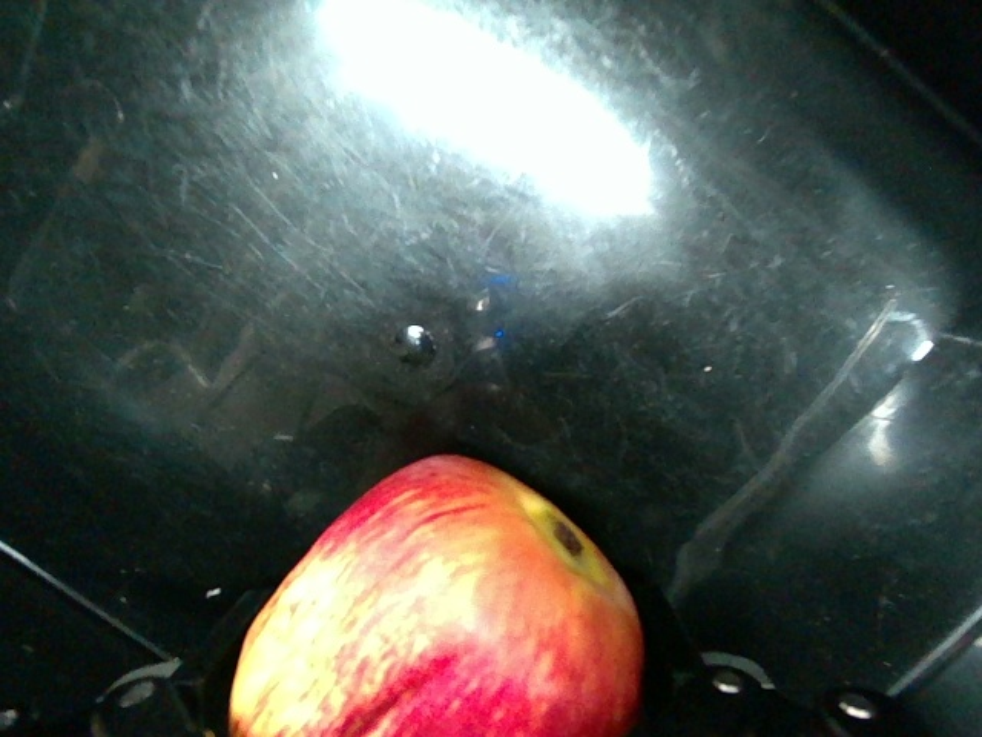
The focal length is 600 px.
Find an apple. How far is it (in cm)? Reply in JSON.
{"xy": [445, 614], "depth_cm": 9.6}
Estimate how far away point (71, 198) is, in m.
0.133
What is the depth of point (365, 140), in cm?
12.6
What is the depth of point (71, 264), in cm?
13.7
